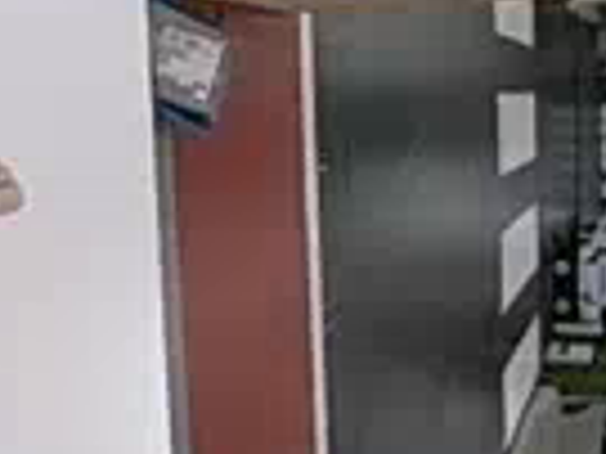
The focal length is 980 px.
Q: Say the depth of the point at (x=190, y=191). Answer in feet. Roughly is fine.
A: It's roughly 7 feet from the lens.
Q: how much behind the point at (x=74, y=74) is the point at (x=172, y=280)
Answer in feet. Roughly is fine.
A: That's about 6 feet.
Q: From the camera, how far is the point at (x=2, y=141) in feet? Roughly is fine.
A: I'd say 1 foot.
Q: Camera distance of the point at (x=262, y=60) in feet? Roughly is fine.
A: The camera is 9 feet from the point at (x=262, y=60).
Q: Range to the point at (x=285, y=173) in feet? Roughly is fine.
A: The camera is 9 feet from the point at (x=285, y=173).
